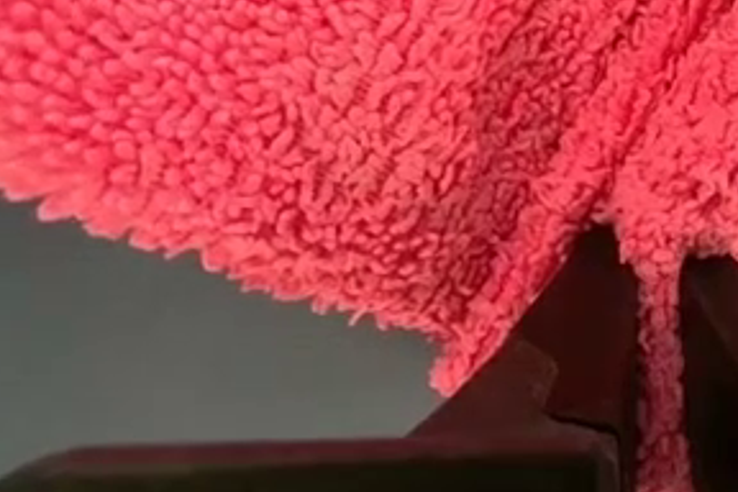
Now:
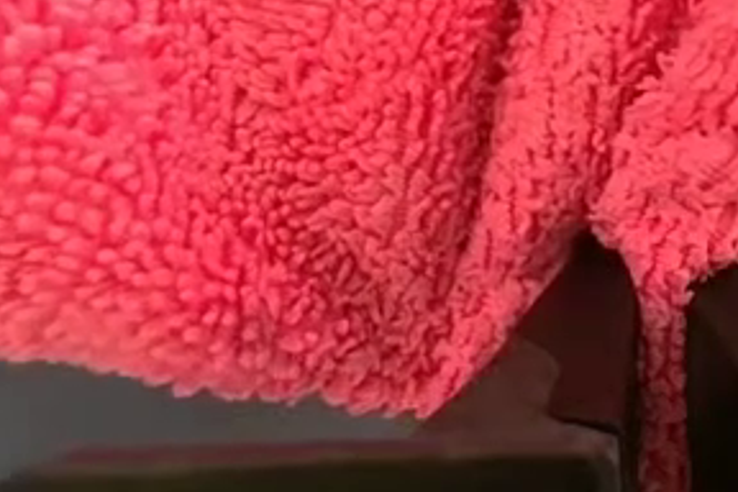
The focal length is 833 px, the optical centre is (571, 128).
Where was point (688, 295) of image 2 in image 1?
on the gripper
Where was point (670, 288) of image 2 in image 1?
moved
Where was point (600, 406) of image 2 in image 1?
on the gripper
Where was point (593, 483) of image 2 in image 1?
on the gripper
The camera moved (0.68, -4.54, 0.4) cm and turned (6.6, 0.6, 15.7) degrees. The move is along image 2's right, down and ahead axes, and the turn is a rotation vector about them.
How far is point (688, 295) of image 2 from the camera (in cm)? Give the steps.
Match in image 1: it moves with the camera, so can't triangulate
Depth ≈ 8.6 cm
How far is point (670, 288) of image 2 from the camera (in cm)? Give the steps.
Match in image 1: it moved, so can't triangulate
Depth ≈ 8.8 cm
